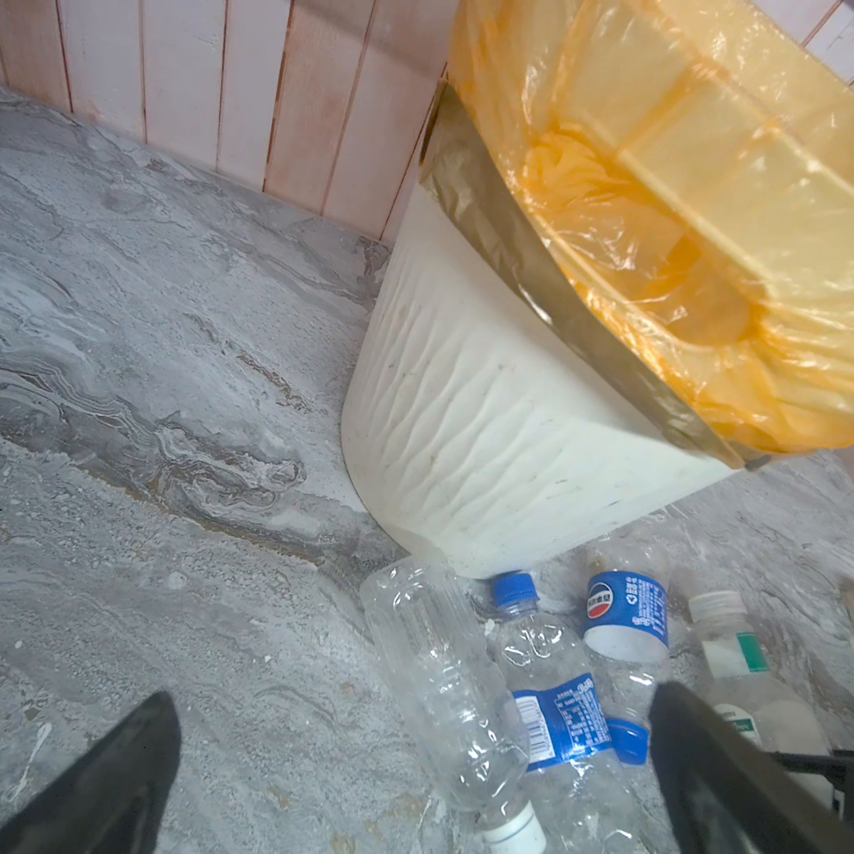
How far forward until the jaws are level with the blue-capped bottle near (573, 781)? I'd say 4.2 in.
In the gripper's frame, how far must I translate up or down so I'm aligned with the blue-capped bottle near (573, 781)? It's 8.1 in down.
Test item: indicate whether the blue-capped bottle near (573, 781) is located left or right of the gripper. Right.
